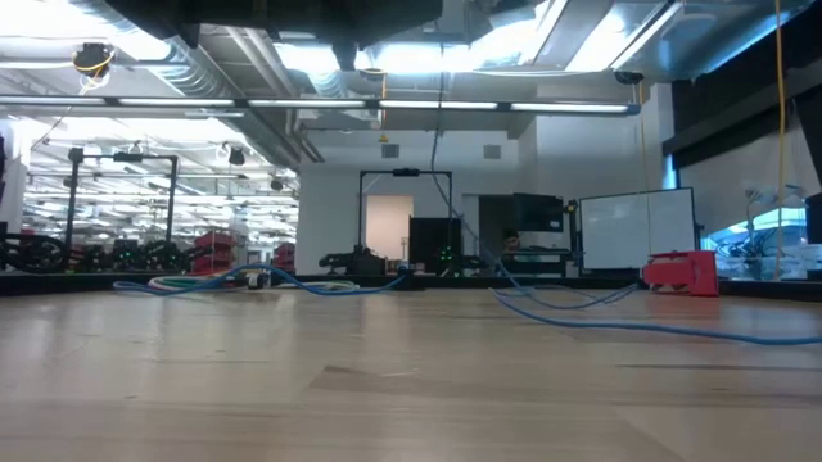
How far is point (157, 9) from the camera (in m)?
0.34
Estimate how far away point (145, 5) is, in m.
0.34
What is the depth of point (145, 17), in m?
0.35
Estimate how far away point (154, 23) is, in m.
0.35
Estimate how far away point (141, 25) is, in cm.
35.5
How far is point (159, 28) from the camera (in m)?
0.36
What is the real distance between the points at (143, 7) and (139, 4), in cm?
0.4
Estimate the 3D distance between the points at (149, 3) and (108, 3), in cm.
2.9
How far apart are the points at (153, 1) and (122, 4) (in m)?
0.02
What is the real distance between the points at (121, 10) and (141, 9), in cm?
1.6
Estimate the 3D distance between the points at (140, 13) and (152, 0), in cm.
1.5
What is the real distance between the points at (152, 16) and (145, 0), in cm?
1.5
